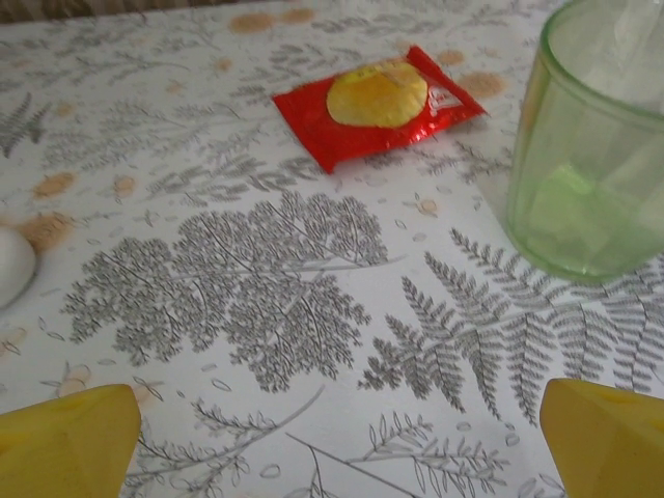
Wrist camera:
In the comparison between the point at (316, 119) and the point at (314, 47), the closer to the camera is the point at (316, 119).
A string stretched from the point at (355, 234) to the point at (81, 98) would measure 0.242m.
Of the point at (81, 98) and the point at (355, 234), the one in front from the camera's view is the point at (355, 234).
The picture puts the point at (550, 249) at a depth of 0.173m.
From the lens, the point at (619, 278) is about 0.178m away.
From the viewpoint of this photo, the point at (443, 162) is 0.230m away.
